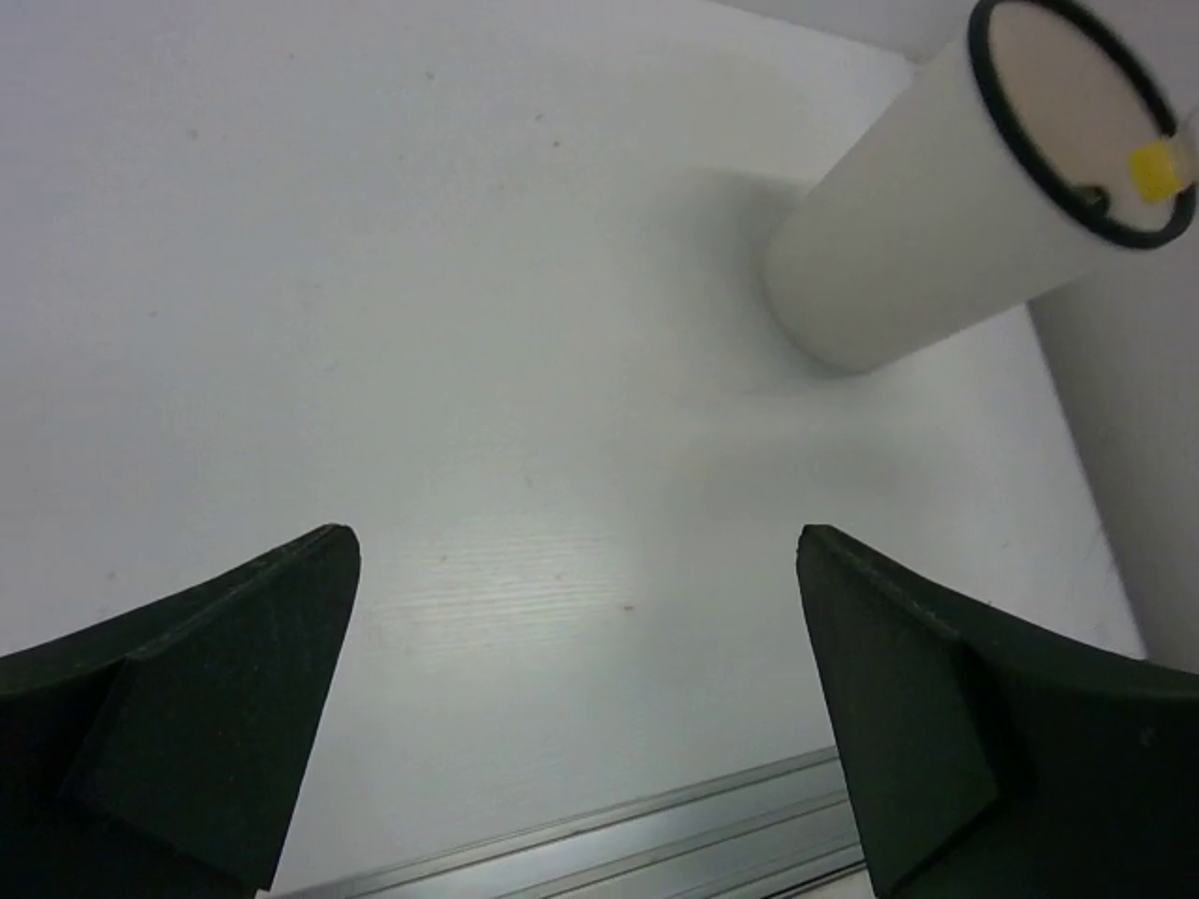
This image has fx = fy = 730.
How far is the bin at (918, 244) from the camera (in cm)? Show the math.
Real size ~ 16.3 cm
Edges: (879, 119), (1063, 284)
Apparent size = sqrt((1063 - 879)**2 + (284 - 119)**2) = 247 px
Distance = focal length * real size / apparent size = 730 * 16.3 / 247 = 48.2 cm
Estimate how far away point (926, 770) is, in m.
0.091
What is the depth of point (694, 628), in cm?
50.5
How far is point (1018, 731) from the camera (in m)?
0.070
